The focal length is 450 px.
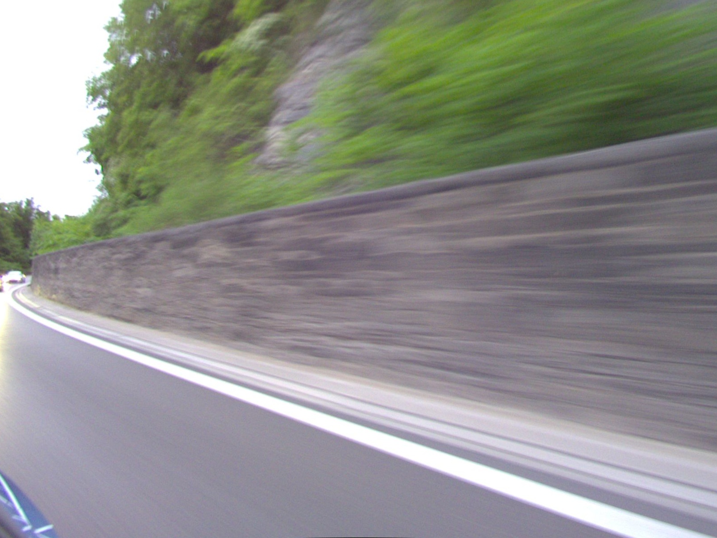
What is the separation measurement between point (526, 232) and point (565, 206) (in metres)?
0.43

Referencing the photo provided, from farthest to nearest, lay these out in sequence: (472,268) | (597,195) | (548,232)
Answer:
(472,268), (548,232), (597,195)

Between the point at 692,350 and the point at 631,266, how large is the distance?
0.79 metres

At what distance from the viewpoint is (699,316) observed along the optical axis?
3.58 metres

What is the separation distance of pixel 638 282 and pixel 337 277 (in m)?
3.78

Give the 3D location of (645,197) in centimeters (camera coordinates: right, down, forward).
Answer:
(253, -61, 391)

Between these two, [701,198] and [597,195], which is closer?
[701,198]

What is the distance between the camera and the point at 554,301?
4.34 metres

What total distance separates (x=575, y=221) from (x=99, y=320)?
14836 mm

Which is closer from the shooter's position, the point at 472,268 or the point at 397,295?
the point at 472,268

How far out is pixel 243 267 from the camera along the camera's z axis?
27.4ft

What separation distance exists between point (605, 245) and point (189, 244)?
852 centimetres

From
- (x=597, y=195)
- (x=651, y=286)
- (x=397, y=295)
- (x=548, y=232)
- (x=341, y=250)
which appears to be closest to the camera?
(x=651, y=286)

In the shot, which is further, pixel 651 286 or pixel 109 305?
pixel 109 305

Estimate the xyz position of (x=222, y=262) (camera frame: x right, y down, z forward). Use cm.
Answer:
(-272, -14, 900)

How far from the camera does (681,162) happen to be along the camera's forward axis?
3.70 meters

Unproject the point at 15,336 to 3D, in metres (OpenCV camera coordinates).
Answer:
(-8.89, 1.69, 11.66)

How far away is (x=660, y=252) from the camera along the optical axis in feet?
12.4

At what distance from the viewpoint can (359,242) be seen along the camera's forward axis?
6.19 meters

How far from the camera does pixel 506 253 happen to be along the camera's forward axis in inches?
188

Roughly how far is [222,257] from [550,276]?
21.4 ft

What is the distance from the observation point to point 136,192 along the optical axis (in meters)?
30.7

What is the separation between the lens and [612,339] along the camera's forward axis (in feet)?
13.0
